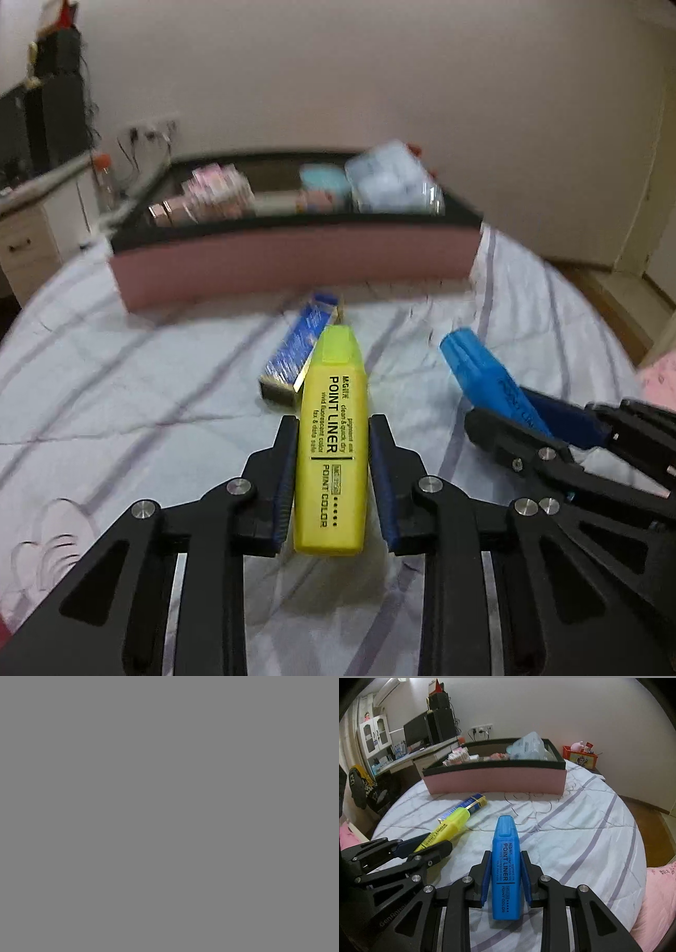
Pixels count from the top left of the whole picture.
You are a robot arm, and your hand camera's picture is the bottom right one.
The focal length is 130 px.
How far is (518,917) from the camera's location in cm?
8.0

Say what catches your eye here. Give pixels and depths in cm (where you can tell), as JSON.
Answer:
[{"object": "bed", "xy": [581, 825], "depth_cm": 14.8}, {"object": "long pink box", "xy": [495, 781], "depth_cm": 21.1}, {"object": "blue highlighter", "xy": [506, 867], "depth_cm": 10.2}, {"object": "desk", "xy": [408, 759], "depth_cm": 89.7}, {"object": "pink pillow", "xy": [659, 899]}, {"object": "dark monitor", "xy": [416, 730], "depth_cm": 98.6}]

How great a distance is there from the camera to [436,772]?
0.703 ft

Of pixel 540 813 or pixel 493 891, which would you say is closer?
pixel 493 891

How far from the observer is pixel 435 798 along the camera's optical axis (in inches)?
9.22

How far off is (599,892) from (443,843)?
0.165 meters

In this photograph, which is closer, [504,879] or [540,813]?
[504,879]

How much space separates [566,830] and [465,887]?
0.128 m

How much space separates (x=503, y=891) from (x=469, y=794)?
185 millimetres

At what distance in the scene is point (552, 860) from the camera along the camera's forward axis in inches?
4.79

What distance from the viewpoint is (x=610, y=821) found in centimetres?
14.5

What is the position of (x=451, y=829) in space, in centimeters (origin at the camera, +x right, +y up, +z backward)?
(-6.1, -0.7, -14.0)

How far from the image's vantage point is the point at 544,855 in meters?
0.127

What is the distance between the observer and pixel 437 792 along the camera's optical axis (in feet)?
0.817

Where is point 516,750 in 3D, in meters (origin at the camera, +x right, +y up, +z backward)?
(0.020, 0.129, -0.207)

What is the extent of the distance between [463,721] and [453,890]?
5.174 ft

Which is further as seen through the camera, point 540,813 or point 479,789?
point 479,789

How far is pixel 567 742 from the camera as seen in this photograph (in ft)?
3.397
